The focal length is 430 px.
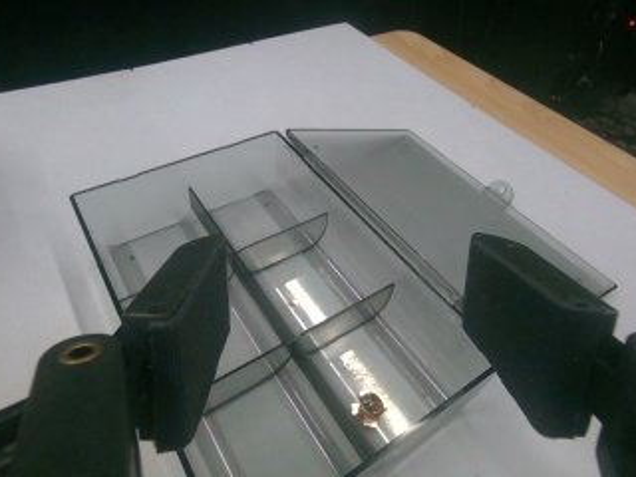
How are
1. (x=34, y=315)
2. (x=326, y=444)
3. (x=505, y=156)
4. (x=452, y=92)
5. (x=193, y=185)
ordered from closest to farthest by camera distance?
1. (x=326, y=444)
2. (x=34, y=315)
3. (x=193, y=185)
4. (x=505, y=156)
5. (x=452, y=92)

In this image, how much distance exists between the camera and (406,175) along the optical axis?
318mm

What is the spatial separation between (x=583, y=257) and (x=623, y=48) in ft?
5.774

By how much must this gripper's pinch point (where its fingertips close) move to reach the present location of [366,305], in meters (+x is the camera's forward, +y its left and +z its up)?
(0.101, -0.019, -0.026)

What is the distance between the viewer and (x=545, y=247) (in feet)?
0.912

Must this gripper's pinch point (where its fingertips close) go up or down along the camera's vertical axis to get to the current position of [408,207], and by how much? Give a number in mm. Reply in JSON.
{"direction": "up", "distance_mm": 27}

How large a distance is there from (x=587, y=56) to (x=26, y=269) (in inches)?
69.39

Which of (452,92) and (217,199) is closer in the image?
(217,199)

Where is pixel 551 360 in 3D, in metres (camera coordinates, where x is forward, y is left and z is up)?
(0.073, -0.039, -0.020)

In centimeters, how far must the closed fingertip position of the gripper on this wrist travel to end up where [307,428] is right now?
11.1

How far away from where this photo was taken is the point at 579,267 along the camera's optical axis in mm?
269

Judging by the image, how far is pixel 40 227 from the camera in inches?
10.15

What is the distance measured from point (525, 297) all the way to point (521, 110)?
410 mm

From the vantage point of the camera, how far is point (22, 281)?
0.231m

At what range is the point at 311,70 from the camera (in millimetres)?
423

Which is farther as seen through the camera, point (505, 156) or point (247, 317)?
point (505, 156)

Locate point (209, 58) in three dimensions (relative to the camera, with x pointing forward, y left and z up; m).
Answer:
(0.426, 0.108, 0.180)

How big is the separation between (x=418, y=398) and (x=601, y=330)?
0.489 ft

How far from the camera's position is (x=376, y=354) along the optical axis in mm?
218

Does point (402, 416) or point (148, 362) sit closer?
point (148, 362)

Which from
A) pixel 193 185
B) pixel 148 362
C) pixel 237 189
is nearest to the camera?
pixel 148 362

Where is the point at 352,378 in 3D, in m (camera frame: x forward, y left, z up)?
(0.207, -0.016, -0.067)

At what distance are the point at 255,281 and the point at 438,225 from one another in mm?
130

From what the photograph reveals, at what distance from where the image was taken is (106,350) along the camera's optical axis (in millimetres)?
63

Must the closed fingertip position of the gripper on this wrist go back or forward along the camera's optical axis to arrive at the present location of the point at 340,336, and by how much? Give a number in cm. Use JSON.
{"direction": "forward", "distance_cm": 10.7}

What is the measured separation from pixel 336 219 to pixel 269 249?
41 mm

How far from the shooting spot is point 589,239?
0.290 meters
